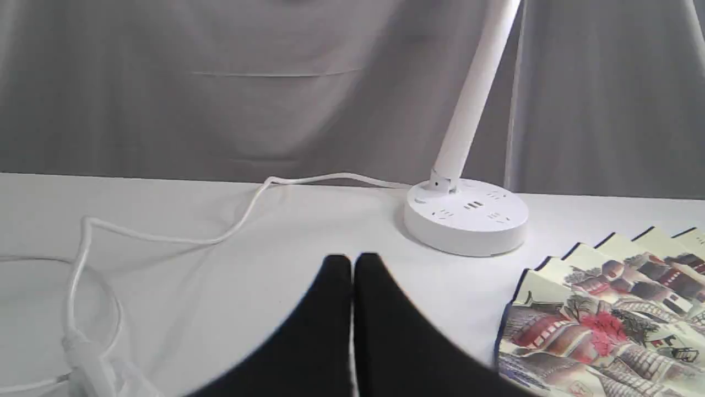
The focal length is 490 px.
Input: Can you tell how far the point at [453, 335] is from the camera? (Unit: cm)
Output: Relative to the camera, the point at [453, 335] sits at a depth of 42.7 centimetres.
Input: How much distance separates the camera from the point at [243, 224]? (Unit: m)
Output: Measured from the camera, the point at [243, 224] is 0.593 metres away.
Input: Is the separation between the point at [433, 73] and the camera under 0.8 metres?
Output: no
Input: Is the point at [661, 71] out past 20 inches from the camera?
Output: yes
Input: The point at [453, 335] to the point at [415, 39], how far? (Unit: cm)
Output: The estimated distance from the point at [415, 39] to the point at [453, 335] is 108.2 centimetres.
